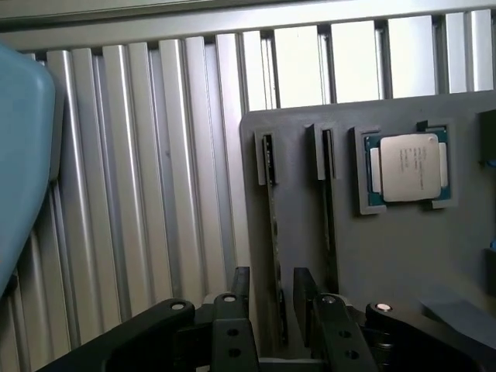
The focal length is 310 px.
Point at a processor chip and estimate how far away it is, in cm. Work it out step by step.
Position in the image: (411, 163)
Endpoints: (409, 134), (414, 200)
Apparent size = sqrt((414 - 409)^2 + (200 - 134)^2) = 66 px
Real size: about 4.2 cm
Distance from the camera = focal length * real size / apparent size = 310 * 4.2 / 66 = 19.7 cm
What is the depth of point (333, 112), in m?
0.205
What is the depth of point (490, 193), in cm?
20.6
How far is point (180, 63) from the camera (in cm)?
21.3
